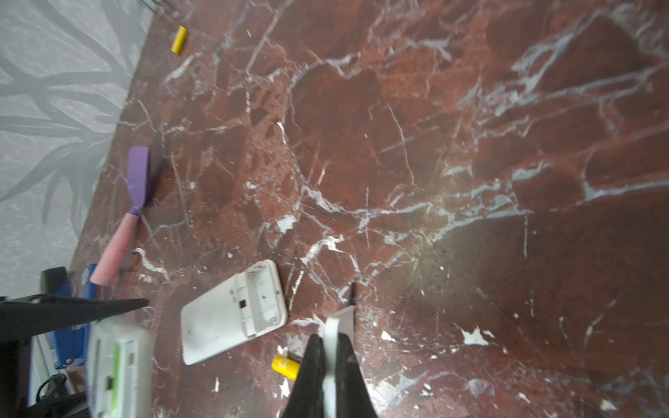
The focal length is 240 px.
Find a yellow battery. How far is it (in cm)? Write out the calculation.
Location: (179, 38)
Endpoints: (174, 52), (183, 27)
Size in pixels = √((183 - 174)² + (52 - 27)²) = 27 px
Actual size ≈ 4.5 cm
Depth = focal length · actual size / size in pixels = 240 · 4.5 / 27 = 40.0 cm
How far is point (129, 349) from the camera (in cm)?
11.7
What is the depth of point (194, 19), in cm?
41.4
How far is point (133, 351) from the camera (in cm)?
11.7
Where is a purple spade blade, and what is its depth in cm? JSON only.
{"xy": [138, 154], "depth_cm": 36.1}
